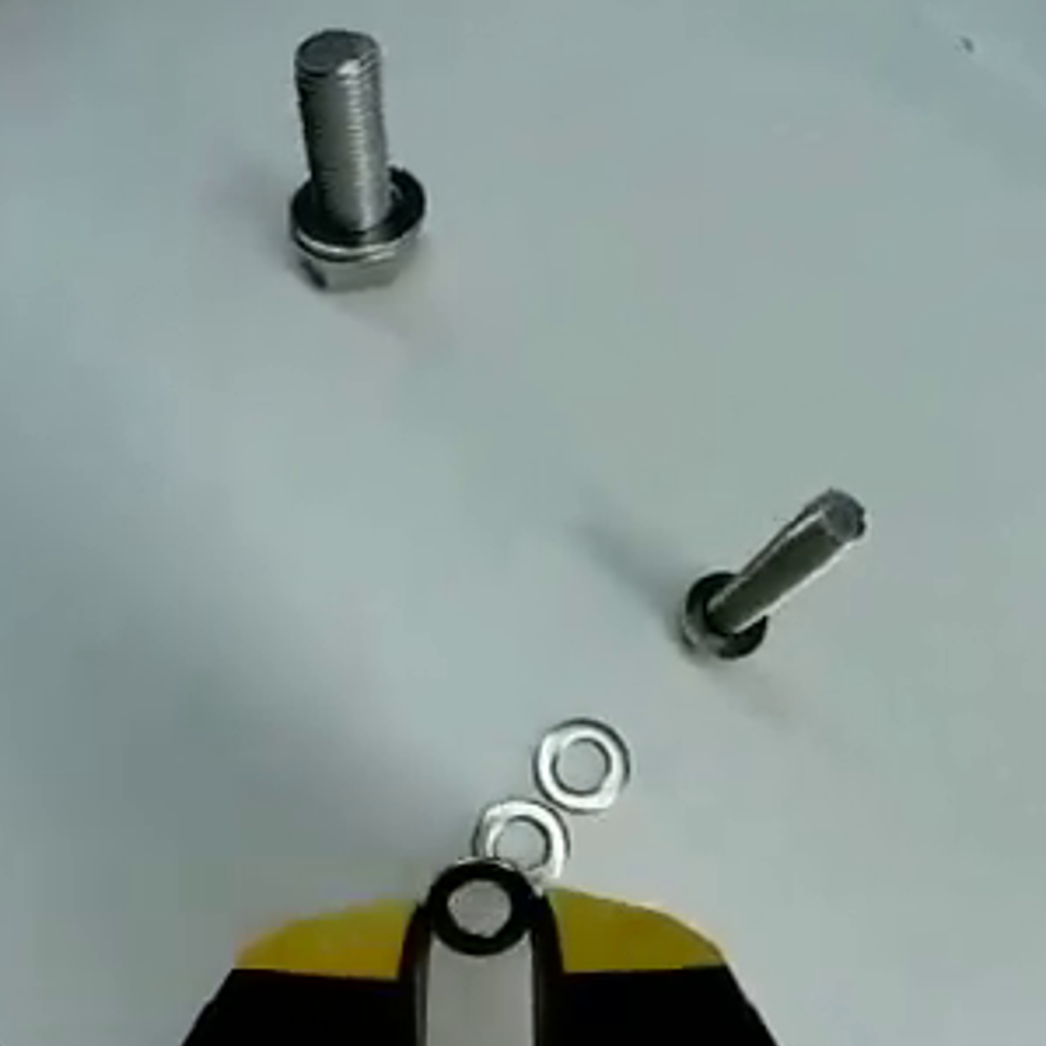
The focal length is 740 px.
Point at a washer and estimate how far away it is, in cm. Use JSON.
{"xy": [585, 732], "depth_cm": 14.9}
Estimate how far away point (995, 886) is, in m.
0.14
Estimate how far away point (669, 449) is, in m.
0.17
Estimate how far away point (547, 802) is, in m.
0.14
